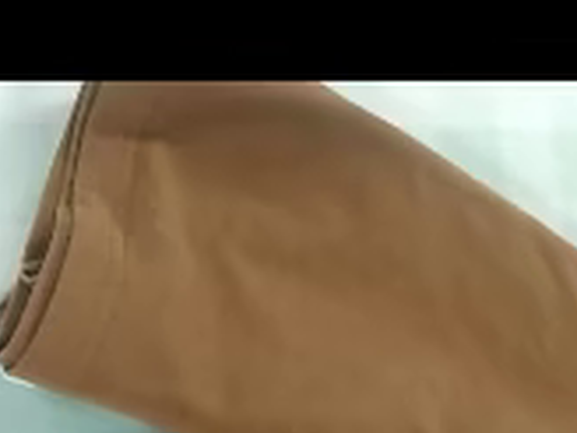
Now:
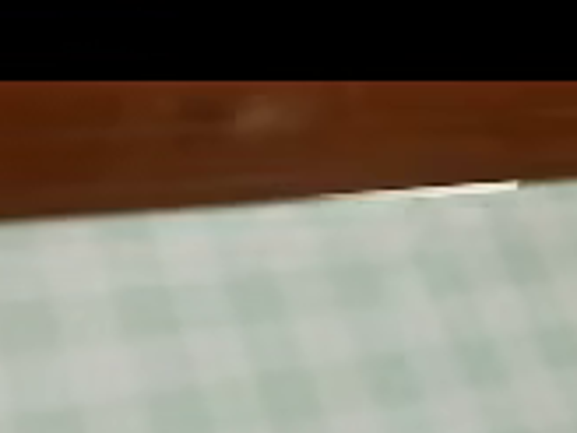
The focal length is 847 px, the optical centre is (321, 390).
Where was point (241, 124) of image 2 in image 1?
out of view
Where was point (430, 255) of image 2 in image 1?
out of view
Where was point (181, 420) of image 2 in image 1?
out of view
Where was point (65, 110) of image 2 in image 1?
out of view
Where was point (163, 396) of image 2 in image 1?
out of view
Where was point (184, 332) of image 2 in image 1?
out of view
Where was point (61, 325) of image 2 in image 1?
out of view
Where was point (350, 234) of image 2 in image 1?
out of view
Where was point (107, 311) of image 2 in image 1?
out of view
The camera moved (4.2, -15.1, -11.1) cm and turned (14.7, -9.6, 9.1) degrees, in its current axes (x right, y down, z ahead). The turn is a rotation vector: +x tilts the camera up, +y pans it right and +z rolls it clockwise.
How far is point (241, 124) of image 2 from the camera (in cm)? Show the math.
In image 1: out of view, so can't triangulate
Estimated depth ≈ 59.9 cm
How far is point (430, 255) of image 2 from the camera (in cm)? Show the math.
In image 1: out of view, so can't triangulate
Estimated depth ≈ 62.9 cm
